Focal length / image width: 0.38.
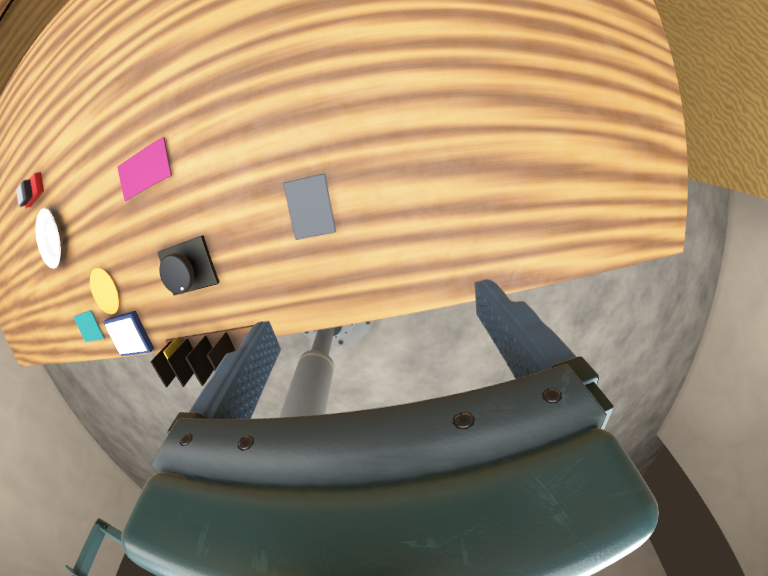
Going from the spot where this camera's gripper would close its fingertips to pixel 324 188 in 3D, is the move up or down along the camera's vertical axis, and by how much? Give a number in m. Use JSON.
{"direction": "up", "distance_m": 0.153}

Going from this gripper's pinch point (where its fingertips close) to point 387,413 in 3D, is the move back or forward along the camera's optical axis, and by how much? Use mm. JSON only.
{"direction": "back", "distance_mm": 91}

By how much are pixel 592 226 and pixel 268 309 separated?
22.62 inches

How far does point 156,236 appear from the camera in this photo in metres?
0.40

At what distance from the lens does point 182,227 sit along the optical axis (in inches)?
15.52

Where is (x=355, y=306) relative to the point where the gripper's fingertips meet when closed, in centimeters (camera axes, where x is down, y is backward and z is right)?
(1.3, -30.4, -3.9)

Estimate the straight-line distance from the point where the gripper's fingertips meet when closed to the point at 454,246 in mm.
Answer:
302

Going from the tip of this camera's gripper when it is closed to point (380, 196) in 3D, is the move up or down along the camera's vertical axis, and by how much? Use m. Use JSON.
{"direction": "up", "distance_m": 0.143}

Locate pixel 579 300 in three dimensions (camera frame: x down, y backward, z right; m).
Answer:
(0.067, -1.314, 1.046)

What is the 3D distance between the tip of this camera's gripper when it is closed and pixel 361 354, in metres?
1.28

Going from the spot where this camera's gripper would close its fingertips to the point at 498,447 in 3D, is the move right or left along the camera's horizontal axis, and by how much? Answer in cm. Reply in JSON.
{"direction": "right", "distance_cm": 2.8}

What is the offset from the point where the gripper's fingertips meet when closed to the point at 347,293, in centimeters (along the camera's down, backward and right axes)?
(-0.8, -29.5, -5.0)

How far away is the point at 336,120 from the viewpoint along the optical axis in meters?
0.35

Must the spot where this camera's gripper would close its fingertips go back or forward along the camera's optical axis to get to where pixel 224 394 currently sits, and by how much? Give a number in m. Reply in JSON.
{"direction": "back", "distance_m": 0.056}

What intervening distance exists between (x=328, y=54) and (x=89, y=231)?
58.5 centimetres

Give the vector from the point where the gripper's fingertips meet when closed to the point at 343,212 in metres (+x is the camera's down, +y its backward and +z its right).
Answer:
(-0.123, -0.247, -0.051)

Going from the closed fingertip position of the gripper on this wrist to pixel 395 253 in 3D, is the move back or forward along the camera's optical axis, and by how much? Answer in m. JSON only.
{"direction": "forward", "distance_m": 0.272}

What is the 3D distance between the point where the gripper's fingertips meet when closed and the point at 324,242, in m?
0.29

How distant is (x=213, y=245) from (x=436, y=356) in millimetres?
1206

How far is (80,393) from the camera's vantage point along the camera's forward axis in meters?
1.62
